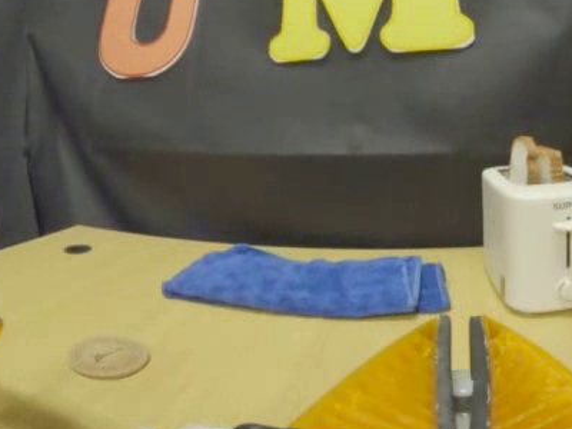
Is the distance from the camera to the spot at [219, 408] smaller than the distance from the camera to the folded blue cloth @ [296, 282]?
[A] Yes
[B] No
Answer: A
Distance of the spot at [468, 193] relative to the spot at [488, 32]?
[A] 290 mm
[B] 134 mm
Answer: A
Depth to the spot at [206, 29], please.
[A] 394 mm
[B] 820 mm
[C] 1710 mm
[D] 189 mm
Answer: B
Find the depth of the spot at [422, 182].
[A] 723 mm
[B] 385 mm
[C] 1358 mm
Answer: A
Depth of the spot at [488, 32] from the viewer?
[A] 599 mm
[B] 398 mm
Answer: A
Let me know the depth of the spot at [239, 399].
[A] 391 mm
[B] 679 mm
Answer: A
